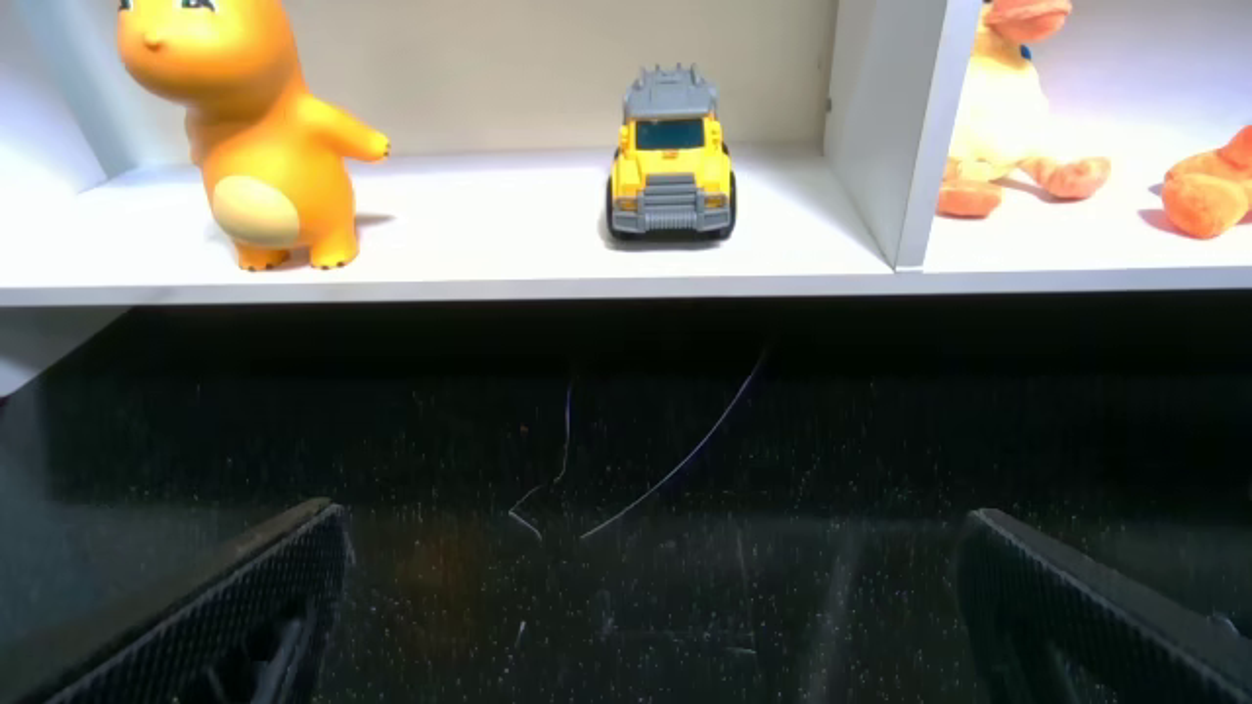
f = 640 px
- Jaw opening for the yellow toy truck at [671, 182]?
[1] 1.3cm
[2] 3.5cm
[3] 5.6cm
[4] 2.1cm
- [3] 5.6cm
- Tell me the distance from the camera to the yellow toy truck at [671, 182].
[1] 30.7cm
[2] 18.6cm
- [1] 30.7cm
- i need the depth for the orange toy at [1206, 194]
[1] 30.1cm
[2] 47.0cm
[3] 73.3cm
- [1] 30.1cm
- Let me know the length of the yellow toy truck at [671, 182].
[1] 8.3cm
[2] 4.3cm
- [1] 8.3cm
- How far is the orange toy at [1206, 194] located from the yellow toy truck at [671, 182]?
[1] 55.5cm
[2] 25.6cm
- [2] 25.6cm
